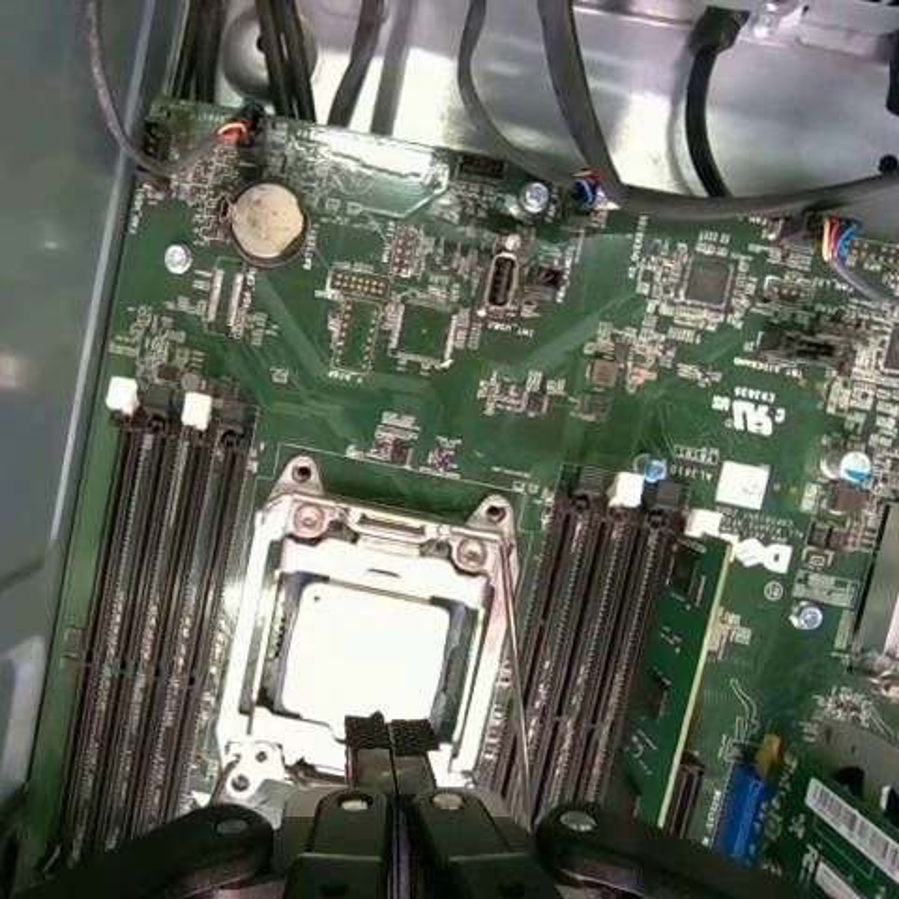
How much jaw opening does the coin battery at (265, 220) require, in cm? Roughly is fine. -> 2 centimeters.
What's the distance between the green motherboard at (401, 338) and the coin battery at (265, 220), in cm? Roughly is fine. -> 5 centimeters.
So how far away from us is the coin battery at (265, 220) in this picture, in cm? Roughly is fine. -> 20 centimeters.
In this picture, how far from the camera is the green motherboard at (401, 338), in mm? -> 209 millimeters.
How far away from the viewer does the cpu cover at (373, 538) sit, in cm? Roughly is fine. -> 21 centimeters.
